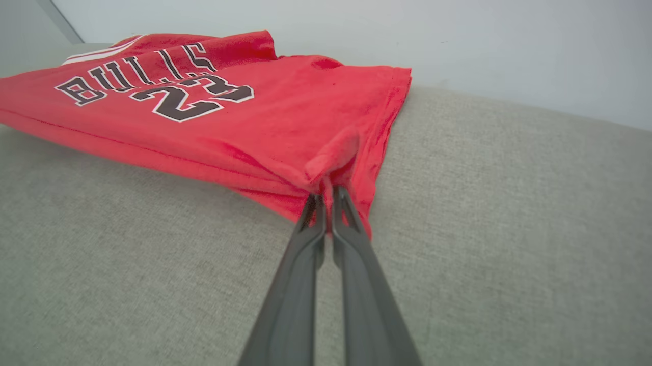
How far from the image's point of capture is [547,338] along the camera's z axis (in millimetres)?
124

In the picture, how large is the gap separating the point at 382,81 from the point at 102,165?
10.91 inches

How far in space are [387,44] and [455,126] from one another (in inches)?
10.21

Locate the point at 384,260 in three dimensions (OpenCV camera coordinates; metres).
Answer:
(0.037, 0.050, 0.152)

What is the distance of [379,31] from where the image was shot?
0.41m

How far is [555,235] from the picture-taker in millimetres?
159

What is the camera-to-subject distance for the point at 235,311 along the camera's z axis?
13.9 cm

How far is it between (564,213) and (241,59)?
368mm

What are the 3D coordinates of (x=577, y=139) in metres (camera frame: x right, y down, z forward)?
(0.234, -0.037, 0.219)

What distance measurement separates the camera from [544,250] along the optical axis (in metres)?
0.15

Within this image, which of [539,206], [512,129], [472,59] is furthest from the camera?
[472,59]

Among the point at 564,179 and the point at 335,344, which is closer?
the point at 335,344

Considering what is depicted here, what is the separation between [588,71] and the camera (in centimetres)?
34.0

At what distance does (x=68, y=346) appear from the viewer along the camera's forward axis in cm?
13.1

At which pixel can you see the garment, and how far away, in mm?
(244, 117), 208 mm

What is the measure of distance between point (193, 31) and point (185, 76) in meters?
0.35

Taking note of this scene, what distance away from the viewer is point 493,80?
1.309 ft
